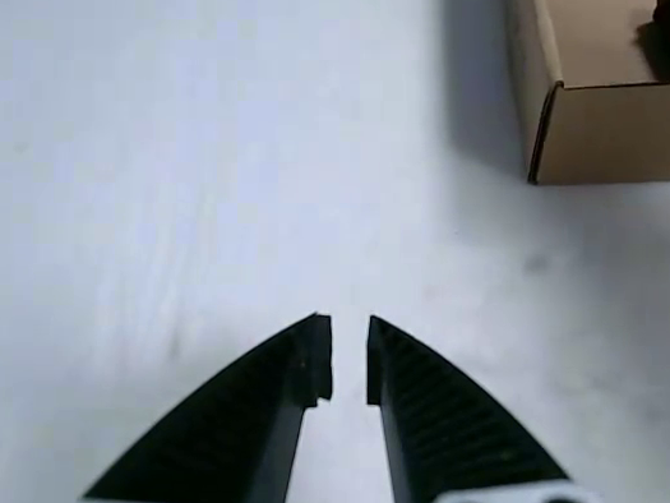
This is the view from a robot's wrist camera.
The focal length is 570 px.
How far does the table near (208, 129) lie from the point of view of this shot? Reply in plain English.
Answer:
The camera depth at the table near (208, 129) is 25.4 cm.
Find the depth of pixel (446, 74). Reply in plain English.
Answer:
Along the camera's viewing axis, pixel (446, 74) is 25.0 cm out.
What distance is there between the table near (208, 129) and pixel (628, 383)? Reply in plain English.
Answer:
The distance separating the table near (208, 129) and pixel (628, 383) is roughly 19.0 cm.
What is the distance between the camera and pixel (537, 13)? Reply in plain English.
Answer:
In this image, the depth of pixel (537, 13) is roughly 18.6 cm.
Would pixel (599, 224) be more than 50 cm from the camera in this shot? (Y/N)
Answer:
N.
